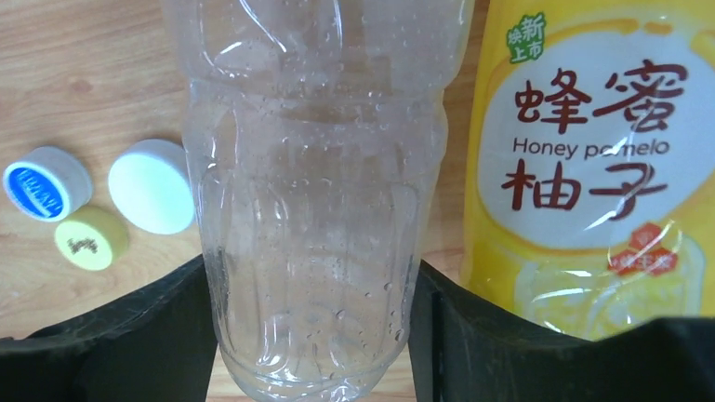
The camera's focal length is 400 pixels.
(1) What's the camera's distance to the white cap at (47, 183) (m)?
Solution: Close to 0.165 m.
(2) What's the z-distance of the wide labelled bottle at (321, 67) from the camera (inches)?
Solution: Somewhere near 4.3 in.
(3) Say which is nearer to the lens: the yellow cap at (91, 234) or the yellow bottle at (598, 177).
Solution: The yellow bottle is closer.
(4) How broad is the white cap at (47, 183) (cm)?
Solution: I'd estimate 3.3 cm.
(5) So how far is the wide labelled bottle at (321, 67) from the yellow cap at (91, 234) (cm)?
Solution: The distance is about 13.8 cm.
